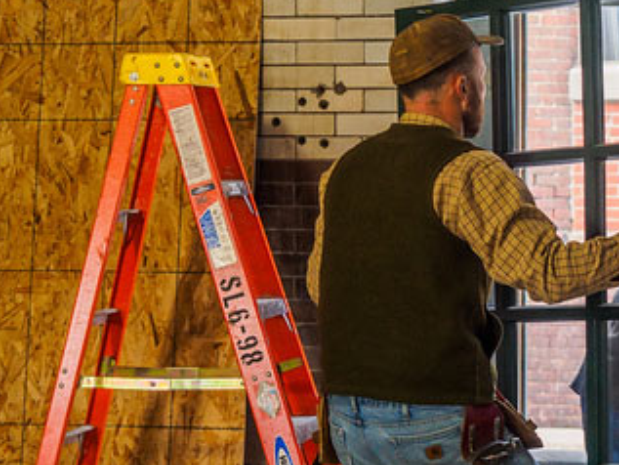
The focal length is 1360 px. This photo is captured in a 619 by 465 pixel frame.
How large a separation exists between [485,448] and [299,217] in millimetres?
1703

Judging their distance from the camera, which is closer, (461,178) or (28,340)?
(461,178)

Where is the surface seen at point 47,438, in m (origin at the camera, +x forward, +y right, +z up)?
(4.00, -0.75, -0.59)

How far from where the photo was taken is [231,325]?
3.86m

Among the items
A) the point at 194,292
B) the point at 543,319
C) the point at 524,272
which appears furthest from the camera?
the point at 194,292

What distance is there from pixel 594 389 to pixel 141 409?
62.1 inches

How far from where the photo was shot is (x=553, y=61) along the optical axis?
398cm

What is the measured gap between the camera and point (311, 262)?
3701 mm

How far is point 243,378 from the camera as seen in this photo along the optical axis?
386 centimetres

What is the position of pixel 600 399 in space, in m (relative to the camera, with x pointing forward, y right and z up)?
(3.66, 0.79, -0.45)

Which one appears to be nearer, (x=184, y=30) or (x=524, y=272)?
(x=524, y=272)

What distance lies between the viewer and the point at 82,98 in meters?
4.64

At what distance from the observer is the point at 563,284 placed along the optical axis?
10.1 feet

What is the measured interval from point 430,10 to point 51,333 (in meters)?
1.68

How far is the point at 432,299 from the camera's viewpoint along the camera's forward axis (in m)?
3.14

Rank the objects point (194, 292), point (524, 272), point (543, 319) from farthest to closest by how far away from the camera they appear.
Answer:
point (194, 292) > point (543, 319) > point (524, 272)

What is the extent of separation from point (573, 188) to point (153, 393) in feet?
5.18

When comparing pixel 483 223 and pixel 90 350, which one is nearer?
pixel 483 223

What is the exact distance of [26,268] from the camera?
4.64m

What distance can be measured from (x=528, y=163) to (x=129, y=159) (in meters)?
1.12

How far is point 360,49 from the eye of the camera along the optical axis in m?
4.62

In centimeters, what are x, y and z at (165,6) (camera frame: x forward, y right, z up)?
(460, -48, 76)

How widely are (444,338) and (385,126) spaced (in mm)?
1581
